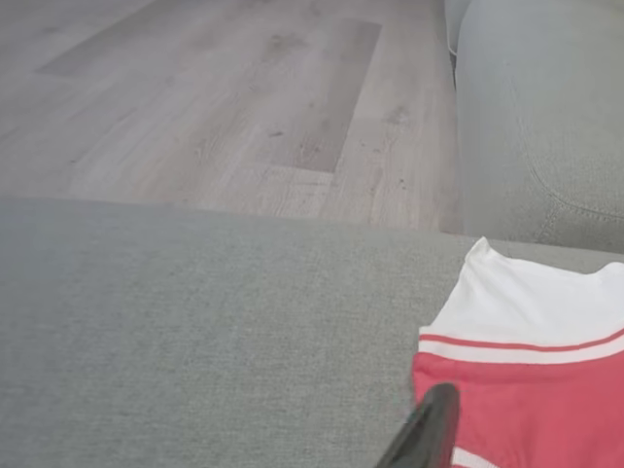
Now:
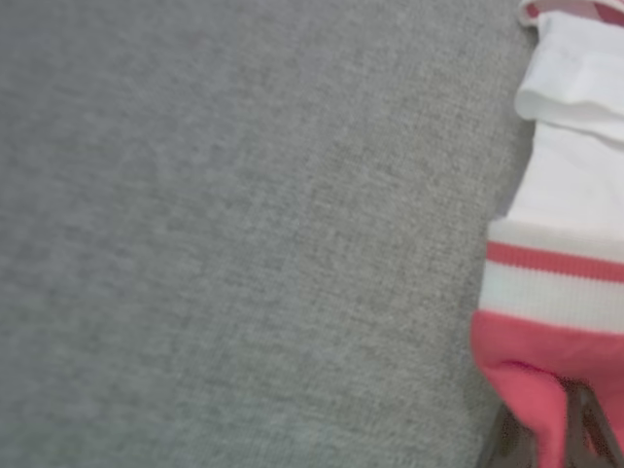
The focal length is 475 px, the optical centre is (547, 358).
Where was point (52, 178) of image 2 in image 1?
out of view
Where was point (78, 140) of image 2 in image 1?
out of view
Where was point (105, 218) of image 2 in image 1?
out of view
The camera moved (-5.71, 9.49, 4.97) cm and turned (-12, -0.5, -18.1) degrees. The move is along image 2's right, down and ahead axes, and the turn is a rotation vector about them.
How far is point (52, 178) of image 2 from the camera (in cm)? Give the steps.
Match in image 1: out of view, so can't triangulate
Depth by eye ≈ 7.8 cm
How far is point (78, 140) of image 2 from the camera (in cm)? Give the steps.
Match in image 1: out of view, so can't triangulate
Depth by eye ≈ 8.2 cm
